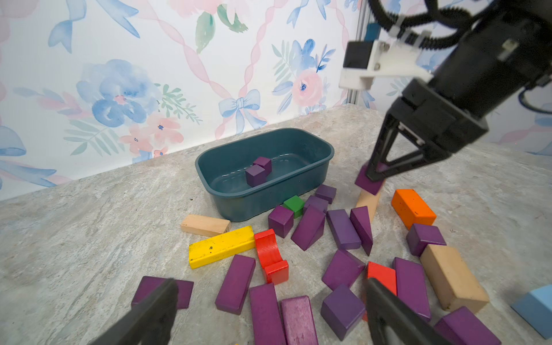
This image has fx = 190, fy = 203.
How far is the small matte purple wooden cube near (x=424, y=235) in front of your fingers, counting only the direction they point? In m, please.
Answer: About 0.124 m
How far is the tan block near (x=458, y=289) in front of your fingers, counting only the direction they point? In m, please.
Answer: About 0.062 m
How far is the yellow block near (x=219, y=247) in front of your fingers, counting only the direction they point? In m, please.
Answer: About 0.131 m
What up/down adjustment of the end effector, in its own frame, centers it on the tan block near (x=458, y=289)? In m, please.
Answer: 0.095 m down
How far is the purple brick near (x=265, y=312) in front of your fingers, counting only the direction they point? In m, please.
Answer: About 0.056 m
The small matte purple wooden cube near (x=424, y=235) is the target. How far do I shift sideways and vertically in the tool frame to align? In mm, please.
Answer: 194 mm to the right, then 87 mm down
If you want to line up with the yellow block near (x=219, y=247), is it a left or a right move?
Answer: Left
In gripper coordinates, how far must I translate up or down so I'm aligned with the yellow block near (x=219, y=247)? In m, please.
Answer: 0.113 m down
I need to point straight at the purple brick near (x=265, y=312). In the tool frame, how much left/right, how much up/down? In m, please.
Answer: 0.007 m to the left, then 0.120 m down
